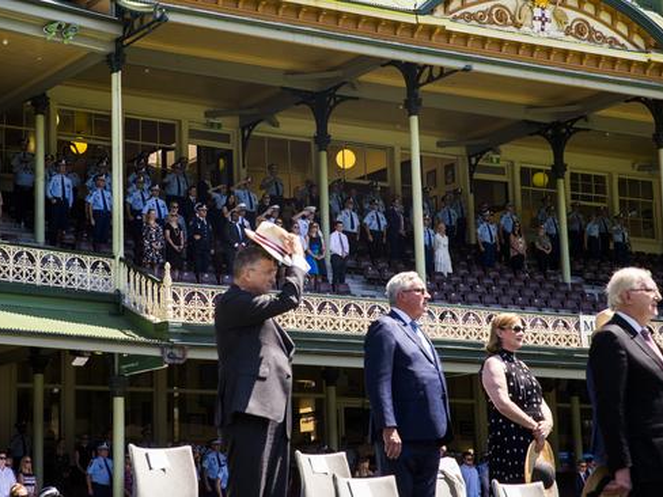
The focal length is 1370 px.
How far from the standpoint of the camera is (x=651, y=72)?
2850cm

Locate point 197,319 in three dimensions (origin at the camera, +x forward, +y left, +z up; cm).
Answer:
(2148, 210, -112)

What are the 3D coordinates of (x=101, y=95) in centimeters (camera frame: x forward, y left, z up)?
(2785, 469, 311)

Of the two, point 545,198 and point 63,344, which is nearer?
point 63,344

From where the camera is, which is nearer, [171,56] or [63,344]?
[63,344]

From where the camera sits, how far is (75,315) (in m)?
20.9

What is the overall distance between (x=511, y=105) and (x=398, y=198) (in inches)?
129

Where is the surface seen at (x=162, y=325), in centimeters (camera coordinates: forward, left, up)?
(2106, 260, -118)

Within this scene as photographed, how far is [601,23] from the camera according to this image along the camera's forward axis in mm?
28245

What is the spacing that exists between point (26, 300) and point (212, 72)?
7322 mm

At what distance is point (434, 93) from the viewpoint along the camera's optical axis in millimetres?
29190

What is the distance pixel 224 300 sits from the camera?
8133 millimetres

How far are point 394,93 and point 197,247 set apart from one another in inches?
257

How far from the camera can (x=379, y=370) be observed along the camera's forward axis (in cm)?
900

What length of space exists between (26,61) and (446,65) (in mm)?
7813

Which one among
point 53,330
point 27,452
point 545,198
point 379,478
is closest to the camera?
point 379,478

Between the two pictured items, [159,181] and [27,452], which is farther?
[159,181]

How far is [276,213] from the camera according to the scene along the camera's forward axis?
24653 mm

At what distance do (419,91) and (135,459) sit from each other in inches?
691

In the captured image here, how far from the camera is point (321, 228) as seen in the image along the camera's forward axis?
1085 inches

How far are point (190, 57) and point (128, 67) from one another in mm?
1271

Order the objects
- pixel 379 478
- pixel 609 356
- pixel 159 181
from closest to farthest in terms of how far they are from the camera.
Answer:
1. pixel 609 356
2. pixel 379 478
3. pixel 159 181

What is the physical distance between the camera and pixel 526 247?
105 feet
